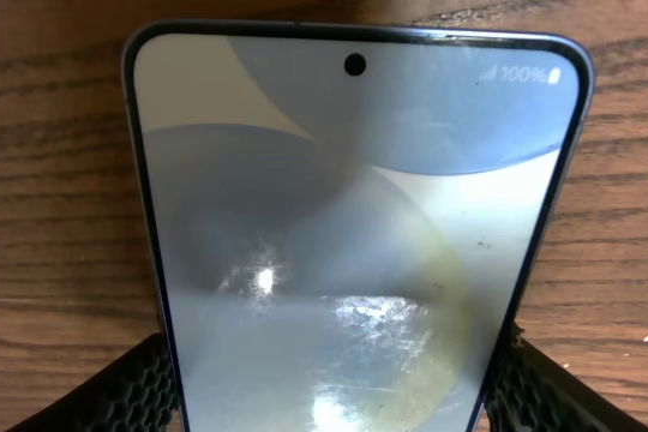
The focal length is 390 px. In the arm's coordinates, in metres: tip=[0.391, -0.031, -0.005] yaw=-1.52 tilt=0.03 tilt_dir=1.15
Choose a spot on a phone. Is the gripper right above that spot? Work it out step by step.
Phone: at (353, 149)
Spot straight below the gripper: (311, 354)
Offset right in the picture ≈ 0.007 m
Offset up in the picture ≈ 0.054 m
Picture right, in the arm's axes = (cos(yaw), sin(yaw)) = (cos(-1.52), sin(-1.52)) = (0.051, -0.999)
Picture up, in the arm's axes = (-sin(yaw), cos(yaw)) = (0.999, 0.051)
Move = offset right · picture right + offset up · picture up = 0.007 · (0.051, -0.999) + 0.054 · (0.999, 0.051) = (0.054, -0.004) m
Goal = tip + move = (0.391, -0.031) + (0.054, -0.004) = (0.445, -0.035) m
Distance to move = √(0.054² + (-0.004)²) = 0.054 m
Lined up (within 0.02 m)? 0.054 ≥ 0.02, so no
